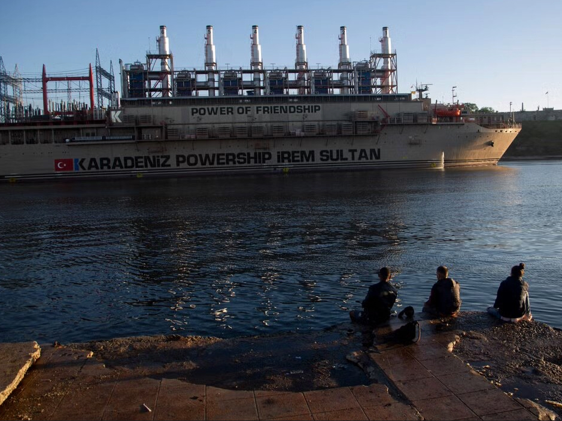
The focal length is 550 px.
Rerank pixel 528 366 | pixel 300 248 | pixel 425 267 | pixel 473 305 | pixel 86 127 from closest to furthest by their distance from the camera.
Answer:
pixel 528 366, pixel 473 305, pixel 425 267, pixel 300 248, pixel 86 127

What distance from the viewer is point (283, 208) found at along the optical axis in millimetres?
29375

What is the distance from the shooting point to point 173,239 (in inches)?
810

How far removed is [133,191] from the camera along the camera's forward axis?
45540mm

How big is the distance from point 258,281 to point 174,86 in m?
56.3

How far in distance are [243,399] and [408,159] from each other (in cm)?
6067

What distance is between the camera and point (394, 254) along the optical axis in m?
16.1

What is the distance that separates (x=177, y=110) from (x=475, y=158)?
36.3 m

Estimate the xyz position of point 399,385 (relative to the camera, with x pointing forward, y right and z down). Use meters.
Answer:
(6.47, 1.41, 2.09)

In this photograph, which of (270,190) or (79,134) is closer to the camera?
(270,190)

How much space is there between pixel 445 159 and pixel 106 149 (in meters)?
39.7

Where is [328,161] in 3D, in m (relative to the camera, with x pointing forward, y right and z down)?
(64.08, 5.65, -5.74)

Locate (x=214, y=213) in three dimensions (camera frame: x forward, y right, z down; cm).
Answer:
(2850, -343, 14)

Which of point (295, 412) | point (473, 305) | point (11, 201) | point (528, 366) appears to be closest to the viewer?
point (295, 412)

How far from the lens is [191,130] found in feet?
207

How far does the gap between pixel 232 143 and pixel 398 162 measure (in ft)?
64.5

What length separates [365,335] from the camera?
871 cm

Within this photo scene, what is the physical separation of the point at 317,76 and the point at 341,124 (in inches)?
314

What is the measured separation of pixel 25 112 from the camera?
211ft

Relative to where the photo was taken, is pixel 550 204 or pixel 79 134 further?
pixel 79 134

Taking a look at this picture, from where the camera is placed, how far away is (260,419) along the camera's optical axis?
18.5ft

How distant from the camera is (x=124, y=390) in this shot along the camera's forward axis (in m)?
6.54
